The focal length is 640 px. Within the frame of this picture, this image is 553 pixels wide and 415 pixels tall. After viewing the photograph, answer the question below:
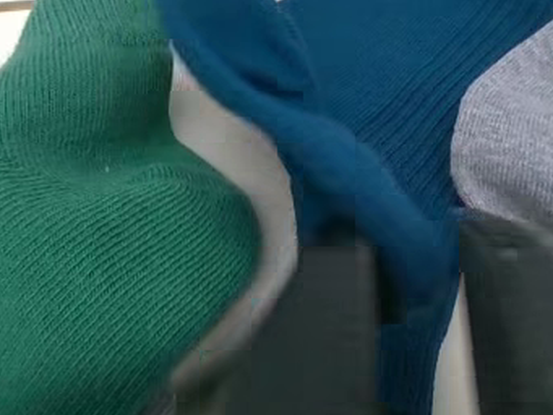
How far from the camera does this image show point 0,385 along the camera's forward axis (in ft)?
0.29

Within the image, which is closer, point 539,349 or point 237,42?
point 539,349

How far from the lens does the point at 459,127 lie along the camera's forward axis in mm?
140

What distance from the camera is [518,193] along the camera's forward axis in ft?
0.43

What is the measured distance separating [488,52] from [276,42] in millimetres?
72

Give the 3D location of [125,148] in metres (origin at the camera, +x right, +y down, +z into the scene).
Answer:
(-0.028, -0.011, 0.122)

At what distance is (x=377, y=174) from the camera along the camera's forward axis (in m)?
0.10

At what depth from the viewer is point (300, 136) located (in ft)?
0.34

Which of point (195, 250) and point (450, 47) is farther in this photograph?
point (450, 47)

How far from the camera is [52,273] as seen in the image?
9.8 centimetres

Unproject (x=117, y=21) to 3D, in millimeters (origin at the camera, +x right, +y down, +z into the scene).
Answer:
(-30, -35, 123)

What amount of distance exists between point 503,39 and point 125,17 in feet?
0.34

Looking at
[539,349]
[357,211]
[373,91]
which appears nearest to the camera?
[539,349]

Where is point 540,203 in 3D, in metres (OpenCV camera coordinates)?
(0.055, -0.001, 0.129)

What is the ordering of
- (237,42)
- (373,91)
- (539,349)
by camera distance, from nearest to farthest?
(539,349)
(237,42)
(373,91)

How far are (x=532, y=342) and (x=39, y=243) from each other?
0.234 feet

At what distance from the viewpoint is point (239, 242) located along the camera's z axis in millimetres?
113

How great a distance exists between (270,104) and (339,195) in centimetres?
2.2

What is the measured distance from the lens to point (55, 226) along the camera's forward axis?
10.2cm

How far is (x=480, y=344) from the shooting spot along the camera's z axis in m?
0.08

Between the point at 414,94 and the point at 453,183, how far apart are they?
0.094 ft

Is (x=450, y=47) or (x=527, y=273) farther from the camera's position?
(x=450, y=47)

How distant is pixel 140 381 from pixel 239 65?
0.06 m
